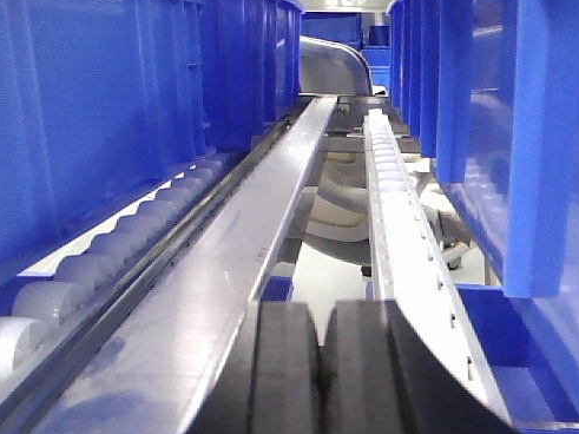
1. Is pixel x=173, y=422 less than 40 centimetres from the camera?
yes
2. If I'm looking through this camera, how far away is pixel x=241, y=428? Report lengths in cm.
7.5 centimetres
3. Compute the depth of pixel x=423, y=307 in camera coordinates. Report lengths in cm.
29.6 centimetres
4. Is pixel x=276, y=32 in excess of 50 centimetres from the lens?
yes
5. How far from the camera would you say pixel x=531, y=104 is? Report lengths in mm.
205 millimetres
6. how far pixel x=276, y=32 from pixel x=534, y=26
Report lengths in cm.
54.9 centimetres
